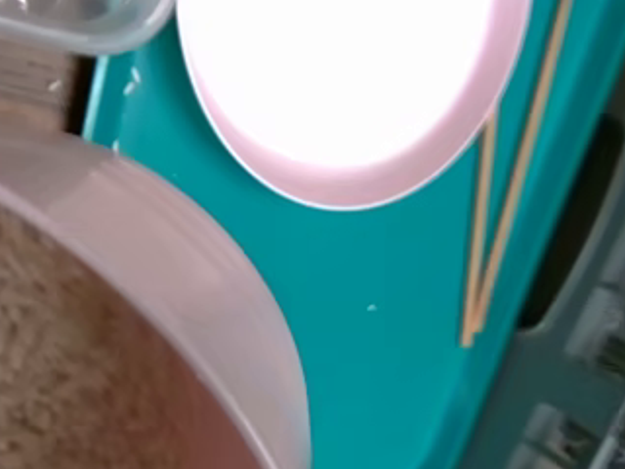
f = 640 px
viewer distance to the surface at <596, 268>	16.0 in
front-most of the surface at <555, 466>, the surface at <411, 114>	the surface at <411, 114>
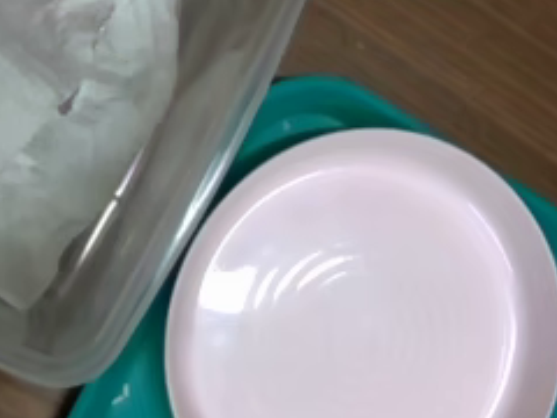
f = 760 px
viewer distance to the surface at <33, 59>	10.1 in
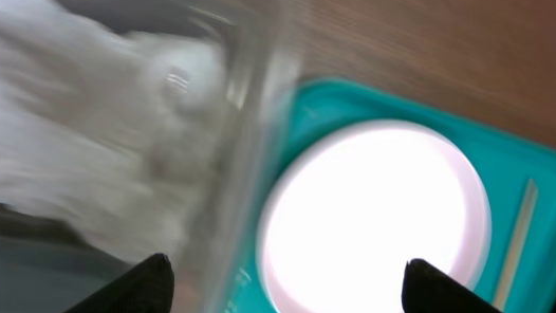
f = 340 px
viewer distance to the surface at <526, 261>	12.4 in
